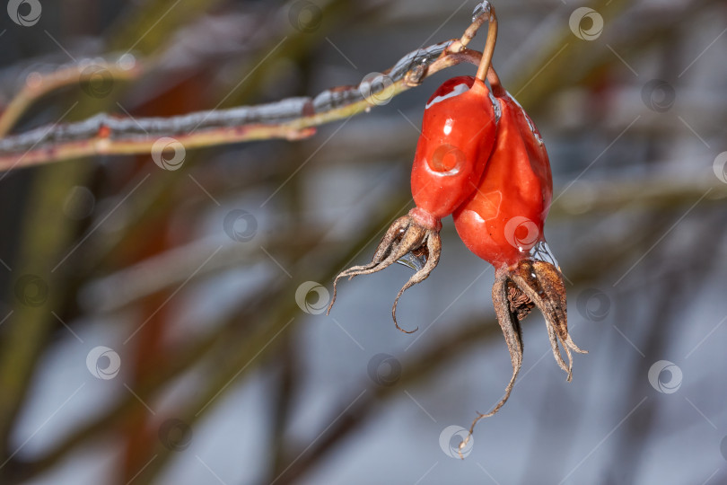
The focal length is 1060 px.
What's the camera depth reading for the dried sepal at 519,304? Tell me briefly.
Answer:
11.8 cm or so.
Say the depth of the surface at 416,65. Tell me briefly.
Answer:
Somewhere near 10.8 cm.
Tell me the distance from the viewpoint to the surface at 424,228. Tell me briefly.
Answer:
Maybe 11.5 cm.
